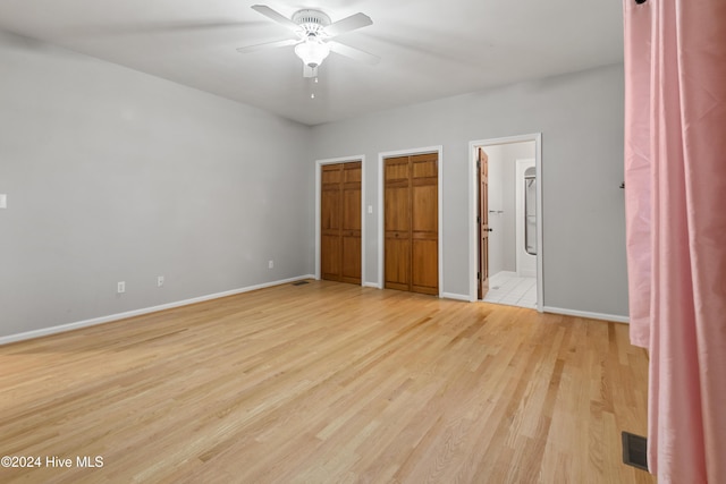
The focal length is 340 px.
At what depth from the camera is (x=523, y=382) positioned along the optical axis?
2268 mm

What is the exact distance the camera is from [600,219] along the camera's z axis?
3699 mm

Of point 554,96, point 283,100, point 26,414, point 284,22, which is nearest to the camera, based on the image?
point 26,414

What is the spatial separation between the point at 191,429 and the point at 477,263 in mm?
3782

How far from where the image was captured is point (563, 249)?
12.8 ft

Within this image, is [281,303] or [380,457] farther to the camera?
[281,303]

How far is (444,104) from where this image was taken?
4.67 meters

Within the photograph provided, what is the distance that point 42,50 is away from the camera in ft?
10.4

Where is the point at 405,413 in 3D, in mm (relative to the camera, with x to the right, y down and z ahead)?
(237, 954, 1909)

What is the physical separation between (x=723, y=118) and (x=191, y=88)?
496cm

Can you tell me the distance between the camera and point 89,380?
91.2 inches

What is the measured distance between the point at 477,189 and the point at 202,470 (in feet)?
13.6

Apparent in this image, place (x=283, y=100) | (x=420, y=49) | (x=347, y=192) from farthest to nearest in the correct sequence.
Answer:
(x=347, y=192) > (x=283, y=100) > (x=420, y=49)

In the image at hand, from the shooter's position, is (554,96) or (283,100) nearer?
(554,96)

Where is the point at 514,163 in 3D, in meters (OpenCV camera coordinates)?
(3.02, -1.56, 6.84)

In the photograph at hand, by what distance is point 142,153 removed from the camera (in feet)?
12.8

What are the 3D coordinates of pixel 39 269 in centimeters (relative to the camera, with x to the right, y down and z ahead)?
(-303, 25, 320)

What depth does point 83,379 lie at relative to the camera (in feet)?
7.65

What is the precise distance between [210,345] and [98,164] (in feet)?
7.56

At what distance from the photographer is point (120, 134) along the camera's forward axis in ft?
12.2

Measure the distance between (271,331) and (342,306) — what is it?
1126 mm

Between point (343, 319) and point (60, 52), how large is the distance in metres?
3.80

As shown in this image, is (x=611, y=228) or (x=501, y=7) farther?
(x=611, y=228)
